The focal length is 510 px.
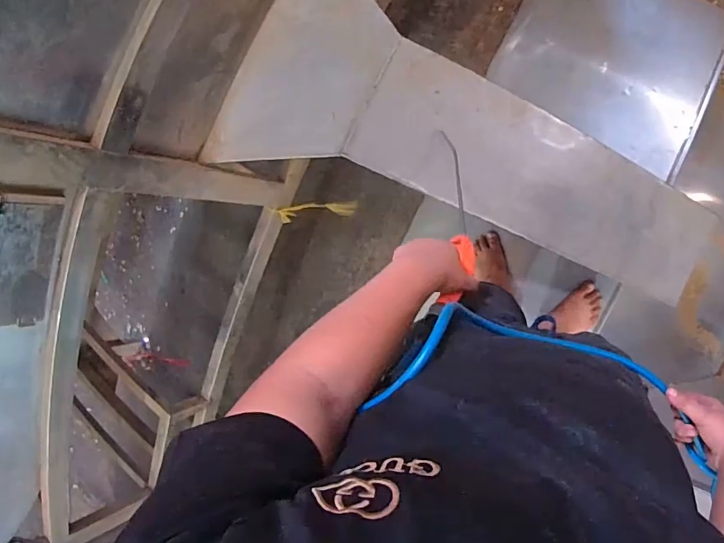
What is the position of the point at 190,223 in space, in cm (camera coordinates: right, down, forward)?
(-60.0, -15.2, 169.4)

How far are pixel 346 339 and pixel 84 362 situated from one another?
1.278 metres

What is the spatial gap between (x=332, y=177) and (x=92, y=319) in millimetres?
882

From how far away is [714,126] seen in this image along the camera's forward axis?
3.791 feet

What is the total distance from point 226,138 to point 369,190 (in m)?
0.631

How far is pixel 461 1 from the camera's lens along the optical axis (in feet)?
4.289

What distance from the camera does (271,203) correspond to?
1135 mm

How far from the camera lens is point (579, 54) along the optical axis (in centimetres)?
116.8

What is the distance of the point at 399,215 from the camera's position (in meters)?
1.408

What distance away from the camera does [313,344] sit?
0.437 m

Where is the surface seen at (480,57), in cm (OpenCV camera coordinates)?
(30.5, -58.2, 127.6)

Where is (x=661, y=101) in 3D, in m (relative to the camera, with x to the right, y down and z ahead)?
(0.753, -0.437, 1.088)

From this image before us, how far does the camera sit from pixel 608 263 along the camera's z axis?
99.4 centimetres

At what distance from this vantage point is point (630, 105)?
1.133 metres

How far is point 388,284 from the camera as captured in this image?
0.523 m

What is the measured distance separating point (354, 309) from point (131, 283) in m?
1.576
